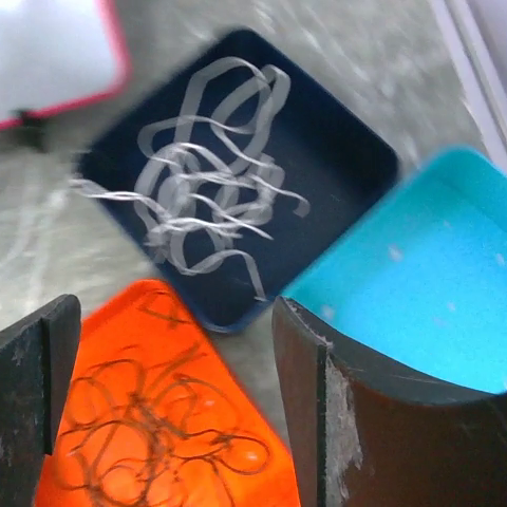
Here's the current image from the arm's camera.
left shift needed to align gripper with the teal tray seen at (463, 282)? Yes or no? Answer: no
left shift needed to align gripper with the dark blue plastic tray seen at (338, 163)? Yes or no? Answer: no
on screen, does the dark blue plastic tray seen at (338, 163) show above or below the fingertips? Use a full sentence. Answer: The dark blue plastic tray seen at (338, 163) appears above the fingertips in the camera image.
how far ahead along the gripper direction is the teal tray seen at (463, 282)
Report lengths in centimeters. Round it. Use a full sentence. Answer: The approach-axis offset between the TCP and the teal tray seen at (463, 282) is 13 cm.
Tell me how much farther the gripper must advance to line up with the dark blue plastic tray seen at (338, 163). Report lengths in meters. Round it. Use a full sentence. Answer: In the gripper's forward direction, the gap from the tips to the dark blue plastic tray seen at (338, 163) measures 0.22 m.
